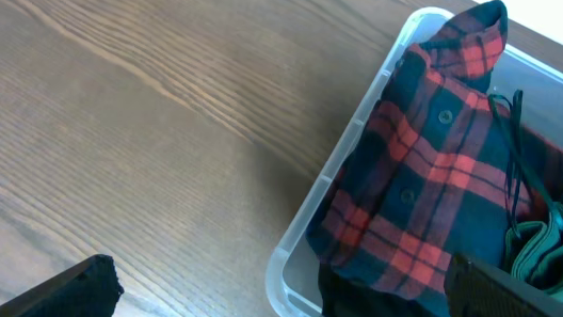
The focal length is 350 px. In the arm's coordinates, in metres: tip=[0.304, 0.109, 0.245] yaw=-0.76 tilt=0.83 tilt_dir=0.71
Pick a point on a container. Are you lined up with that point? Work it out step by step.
Container: pixel (556, 94)
Where the gripper would land if lowered vertically: (241, 280)
Error right in the picture ≈ 0.255 m
Error up in the picture ≈ 0.147 m
Picture right, in the arm's axes = (cos(yaw), sin(yaw)) = (cos(-0.76), sin(-0.76)) = (0.725, -0.689)
Picture up, in the arm's axes = (-sin(yaw), cos(yaw)) = (0.689, 0.725)
Move = error right × picture right + error up × picture up = 0.255 × (0.725, -0.689) + 0.147 × (0.689, 0.725) = (0.286, -0.069) m
Target = tip + move = (0.304, 0.109) + (0.286, -0.069) = (0.590, 0.040) m
Distance to move = √(0.286² + (-0.069)²) = 0.294 m
Lined up (within 0.02 m)? 0.294 ≥ 0.02, so no
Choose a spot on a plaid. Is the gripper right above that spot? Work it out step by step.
Plaid: pixel (412, 208)
Where the gripper would land if lowered vertically: (241, 280)
Error right in the picture ≈ 0.115 m
Error up in the picture ≈ 0.047 m
Picture right, in the arm's axes = (cos(yaw), sin(yaw)) = (cos(-0.76), sin(-0.76)) = (0.725, -0.689)
Picture up, in the arm's axes = (-sin(yaw), cos(yaw)) = (0.689, 0.725)
Move = error right × picture right + error up × picture up = 0.115 × (0.725, -0.689) + 0.047 × (0.689, 0.725) = (0.116, -0.045) m
Target = tip + move = (0.304, 0.109) + (0.116, -0.045) = (0.420, 0.064) m
Distance to move = √(0.116² + (-0.045)²) = 0.124 m
Lined up (within 0.02 m)? 0.124 ≥ 0.02, so no
